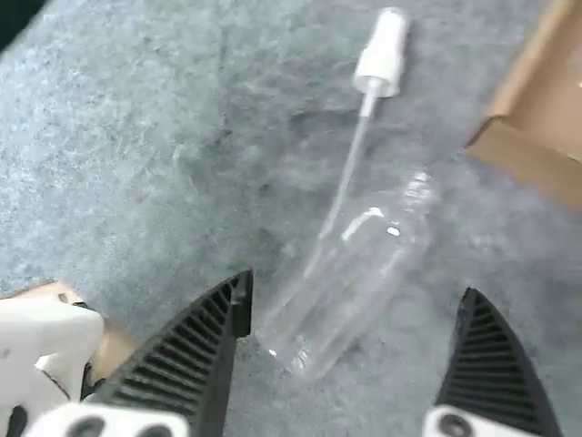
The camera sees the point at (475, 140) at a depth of 0.219 meters.
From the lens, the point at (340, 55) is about 0.248 meters away.
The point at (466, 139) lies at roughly 0.226 meters from the camera.
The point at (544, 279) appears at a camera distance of 0.206 meters.
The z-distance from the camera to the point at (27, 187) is 0.263 meters.
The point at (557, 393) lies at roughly 0.199 meters from the camera.
